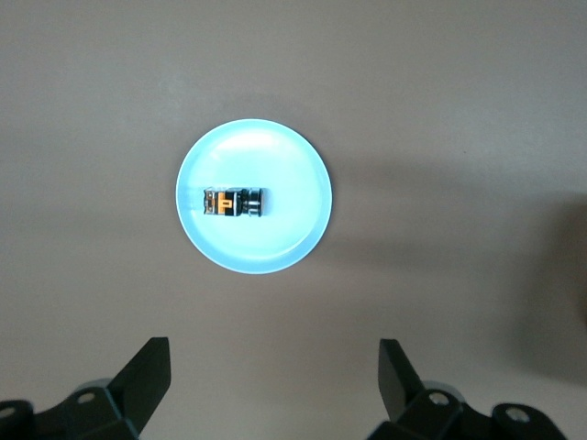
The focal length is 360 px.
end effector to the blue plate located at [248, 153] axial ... 0.27 m.
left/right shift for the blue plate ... Left 0.05 m.
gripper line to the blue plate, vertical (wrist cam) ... Up 0.12 m.
